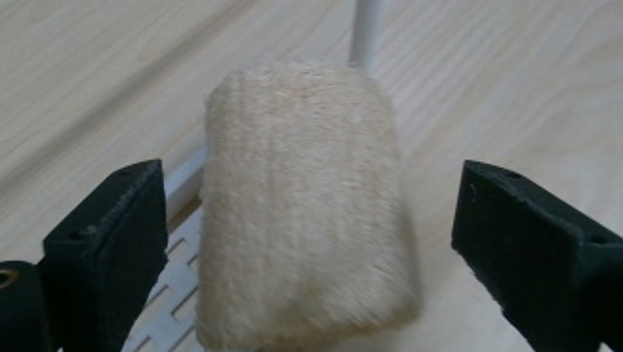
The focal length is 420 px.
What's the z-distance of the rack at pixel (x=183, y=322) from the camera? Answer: 14.5 cm
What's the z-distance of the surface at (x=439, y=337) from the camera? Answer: 14.8 cm
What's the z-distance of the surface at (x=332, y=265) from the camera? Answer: 9.8 cm
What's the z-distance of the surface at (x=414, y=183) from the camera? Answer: 17.2 cm
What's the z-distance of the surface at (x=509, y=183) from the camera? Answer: 8.8 cm
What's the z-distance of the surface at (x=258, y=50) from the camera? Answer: 20.0 cm
